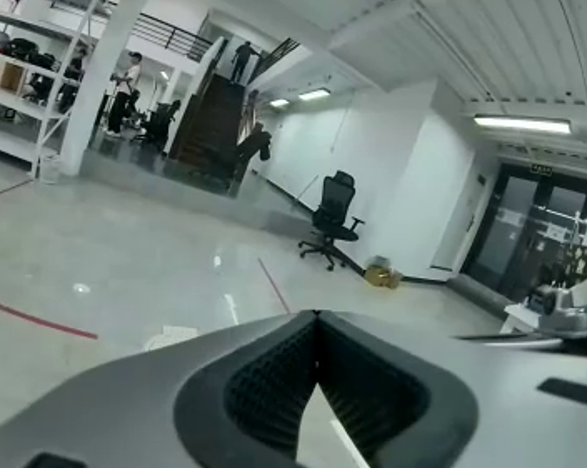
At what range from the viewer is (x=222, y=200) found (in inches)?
124.00

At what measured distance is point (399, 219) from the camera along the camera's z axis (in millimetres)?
3073

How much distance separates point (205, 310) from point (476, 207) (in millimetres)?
4500

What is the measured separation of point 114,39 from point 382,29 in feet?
9.772

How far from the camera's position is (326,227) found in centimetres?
301.4

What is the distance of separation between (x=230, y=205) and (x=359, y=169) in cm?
192.5

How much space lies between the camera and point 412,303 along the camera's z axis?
278.7 cm

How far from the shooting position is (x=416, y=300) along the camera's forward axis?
9.666 ft

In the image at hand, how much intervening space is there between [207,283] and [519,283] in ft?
15.341

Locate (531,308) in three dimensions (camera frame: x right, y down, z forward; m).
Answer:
(1.275, 0.465, 1.045)

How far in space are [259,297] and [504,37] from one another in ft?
10.154

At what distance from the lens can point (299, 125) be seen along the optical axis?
568.1 centimetres

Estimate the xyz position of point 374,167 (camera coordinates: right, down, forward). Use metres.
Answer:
(1.127, -0.916, 3.294)

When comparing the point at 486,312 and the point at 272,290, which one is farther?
the point at 486,312

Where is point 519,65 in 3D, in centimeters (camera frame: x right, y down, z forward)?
(227.7, -161.6, 160.0)

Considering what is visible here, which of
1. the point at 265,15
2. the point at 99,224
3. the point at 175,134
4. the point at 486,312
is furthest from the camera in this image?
the point at 175,134

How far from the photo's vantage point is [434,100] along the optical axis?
261.7 cm

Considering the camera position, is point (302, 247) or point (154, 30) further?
point (154, 30)

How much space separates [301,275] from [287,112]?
546.9 centimetres

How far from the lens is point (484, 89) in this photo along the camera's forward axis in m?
2.293

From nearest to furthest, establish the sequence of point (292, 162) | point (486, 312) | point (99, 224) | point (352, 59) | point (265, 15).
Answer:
point (99, 224) → point (265, 15) → point (352, 59) → point (486, 312) → point (292, 162)

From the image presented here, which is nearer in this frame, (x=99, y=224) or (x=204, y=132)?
(x=99, y=224)

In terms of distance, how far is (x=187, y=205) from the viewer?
9.878 feet
